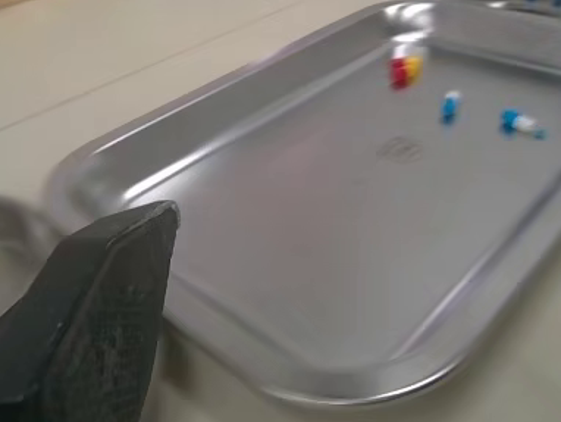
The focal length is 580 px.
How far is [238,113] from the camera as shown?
326 mm

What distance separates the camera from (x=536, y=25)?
337mm

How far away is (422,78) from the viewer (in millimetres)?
349

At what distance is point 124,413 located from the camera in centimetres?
7.8

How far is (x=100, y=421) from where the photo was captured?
71 millimetres

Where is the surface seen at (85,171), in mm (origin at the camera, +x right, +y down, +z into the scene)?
(-89, -19, 275)

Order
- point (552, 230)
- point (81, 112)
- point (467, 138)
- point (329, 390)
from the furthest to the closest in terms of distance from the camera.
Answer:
point (81, 112), point (467, 138), point (552, 230), point (329, 390)

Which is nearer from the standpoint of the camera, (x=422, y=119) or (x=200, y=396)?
(x=200, y=396)

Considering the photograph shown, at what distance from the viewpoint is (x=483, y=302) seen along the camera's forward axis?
0.579 ft

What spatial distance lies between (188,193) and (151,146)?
3.4 cm

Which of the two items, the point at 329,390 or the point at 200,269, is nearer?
the point at 329,390

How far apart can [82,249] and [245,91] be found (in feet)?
0.858

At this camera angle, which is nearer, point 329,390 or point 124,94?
point 329,390

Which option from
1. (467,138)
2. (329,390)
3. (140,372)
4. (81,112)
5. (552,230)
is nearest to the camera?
(140,372)

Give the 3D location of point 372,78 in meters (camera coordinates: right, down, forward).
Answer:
(0.059, -0.084, 0.358)

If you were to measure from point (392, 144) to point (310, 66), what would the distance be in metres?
0.096

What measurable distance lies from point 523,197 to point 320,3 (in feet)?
0.980

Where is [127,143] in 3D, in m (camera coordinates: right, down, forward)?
(-0.074, -0.034, 0.288)

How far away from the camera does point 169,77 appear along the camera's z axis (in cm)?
39.3

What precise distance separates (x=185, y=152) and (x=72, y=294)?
9.53 inches

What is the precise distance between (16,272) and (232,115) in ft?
0.445

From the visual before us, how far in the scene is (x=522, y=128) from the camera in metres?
0.287

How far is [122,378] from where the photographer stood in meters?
0.078
